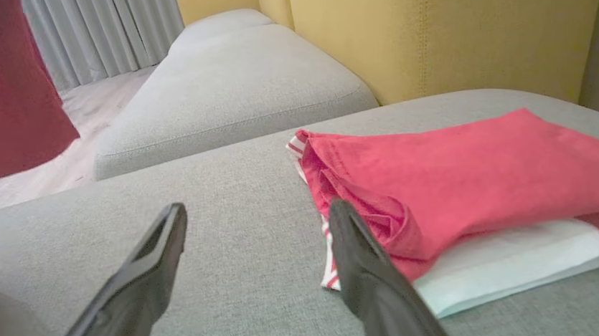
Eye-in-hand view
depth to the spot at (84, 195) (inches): 14.8
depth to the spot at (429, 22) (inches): 22.0
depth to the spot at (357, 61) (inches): 31.3
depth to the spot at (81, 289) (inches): 9.1
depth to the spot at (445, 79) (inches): 23.3
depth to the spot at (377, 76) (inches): 27.6
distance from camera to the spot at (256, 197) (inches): 11.9
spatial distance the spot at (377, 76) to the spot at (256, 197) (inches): 19.0
